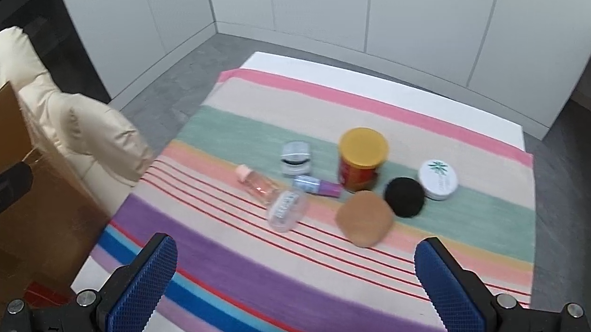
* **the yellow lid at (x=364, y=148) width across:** 2.2 inches.
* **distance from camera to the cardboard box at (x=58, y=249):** 10.6 inches.
